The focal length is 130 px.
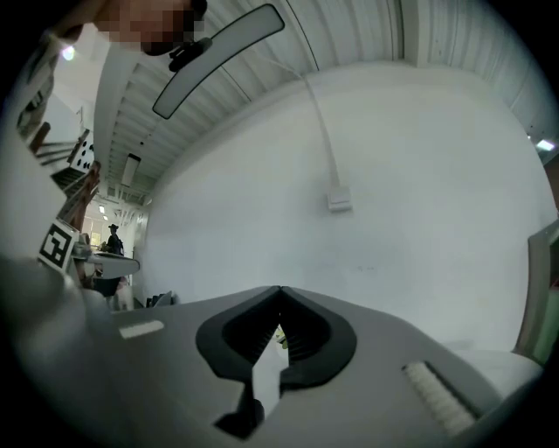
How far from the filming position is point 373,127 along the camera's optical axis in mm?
477

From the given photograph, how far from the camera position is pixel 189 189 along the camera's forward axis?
1.08m

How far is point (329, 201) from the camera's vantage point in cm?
47.0

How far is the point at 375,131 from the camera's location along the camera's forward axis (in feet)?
1.54

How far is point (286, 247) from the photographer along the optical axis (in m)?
0.55

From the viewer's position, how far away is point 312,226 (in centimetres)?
51.8

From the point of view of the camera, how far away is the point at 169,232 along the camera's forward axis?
1108 millimetres

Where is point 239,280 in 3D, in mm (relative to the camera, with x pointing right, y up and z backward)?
(-207, -298, -611)

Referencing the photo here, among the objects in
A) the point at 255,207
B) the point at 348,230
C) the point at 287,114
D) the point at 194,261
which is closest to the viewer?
the point at 348,230

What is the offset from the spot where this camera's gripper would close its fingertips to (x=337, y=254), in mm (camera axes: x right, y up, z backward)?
(214, -69, -347)

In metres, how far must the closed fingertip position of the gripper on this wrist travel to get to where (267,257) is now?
0.48

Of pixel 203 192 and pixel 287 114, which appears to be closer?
pixel 287 114

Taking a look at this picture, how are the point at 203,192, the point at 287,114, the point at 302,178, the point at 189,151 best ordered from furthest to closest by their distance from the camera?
the point at 189,151, the point at 203,192, the point at 287,114, the point at 302,178

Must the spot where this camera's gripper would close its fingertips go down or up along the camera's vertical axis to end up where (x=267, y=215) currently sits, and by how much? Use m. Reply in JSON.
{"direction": "up", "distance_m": 0.077}

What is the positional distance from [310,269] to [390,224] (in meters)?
0.34

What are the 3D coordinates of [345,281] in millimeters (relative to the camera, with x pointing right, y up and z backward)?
(229, -216, -420)

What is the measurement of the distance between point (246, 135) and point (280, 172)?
0.52 meters

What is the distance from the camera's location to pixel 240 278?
2.005 ft

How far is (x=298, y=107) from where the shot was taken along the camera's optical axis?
71.2 centimetres

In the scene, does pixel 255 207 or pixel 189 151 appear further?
pixel 189 151

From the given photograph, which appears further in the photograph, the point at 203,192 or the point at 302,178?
the point at 203,192

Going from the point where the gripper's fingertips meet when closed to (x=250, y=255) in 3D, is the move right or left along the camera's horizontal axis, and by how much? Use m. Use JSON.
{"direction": "left", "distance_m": 0.142}

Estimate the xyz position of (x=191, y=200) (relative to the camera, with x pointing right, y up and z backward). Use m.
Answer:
(-0.767, 0.171, -1.002)

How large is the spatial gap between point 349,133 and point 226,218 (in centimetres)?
79.8

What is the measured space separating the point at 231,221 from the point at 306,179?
1.523 feet

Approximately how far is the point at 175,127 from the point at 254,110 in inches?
42.23

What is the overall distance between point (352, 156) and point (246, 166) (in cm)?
59.1
